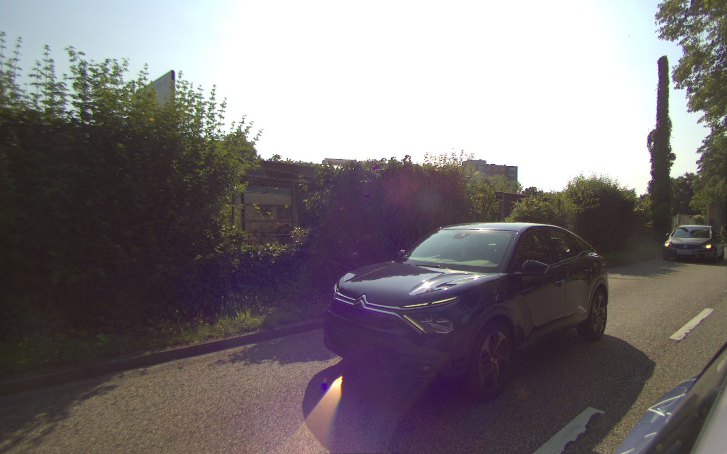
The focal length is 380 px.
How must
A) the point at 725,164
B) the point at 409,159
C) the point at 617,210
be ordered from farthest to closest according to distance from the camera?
the point at 725,164 → the point at 617,210 → the point at 409,159

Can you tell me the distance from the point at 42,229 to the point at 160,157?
5.04 feet

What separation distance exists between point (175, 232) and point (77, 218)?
3.65 ft

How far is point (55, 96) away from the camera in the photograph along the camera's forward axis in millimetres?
4968

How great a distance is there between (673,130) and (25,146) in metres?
29.1

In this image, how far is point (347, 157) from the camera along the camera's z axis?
711 cm

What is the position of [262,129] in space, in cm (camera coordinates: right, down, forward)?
(-151, -141, 589)

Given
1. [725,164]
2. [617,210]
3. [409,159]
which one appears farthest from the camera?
[725,164]

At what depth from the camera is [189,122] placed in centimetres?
522

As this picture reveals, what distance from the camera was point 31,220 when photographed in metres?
4.31

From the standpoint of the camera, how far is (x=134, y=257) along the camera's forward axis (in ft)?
15.8

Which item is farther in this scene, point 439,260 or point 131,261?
point 131,261

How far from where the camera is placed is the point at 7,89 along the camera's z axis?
15.0ft

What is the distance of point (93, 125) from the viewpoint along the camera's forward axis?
4.80 metres

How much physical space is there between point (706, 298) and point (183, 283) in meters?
9.84

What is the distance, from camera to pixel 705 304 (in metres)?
7.00

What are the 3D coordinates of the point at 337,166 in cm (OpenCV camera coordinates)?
(-41, -106, 733)

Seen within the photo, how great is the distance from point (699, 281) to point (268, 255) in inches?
442

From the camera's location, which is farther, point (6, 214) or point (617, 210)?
point (617, 210)

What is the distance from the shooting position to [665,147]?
22.3 meters

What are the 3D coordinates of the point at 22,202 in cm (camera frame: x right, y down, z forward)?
(-383, -22, 428)

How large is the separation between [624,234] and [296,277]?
58.8 ft

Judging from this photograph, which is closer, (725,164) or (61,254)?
(61,254)
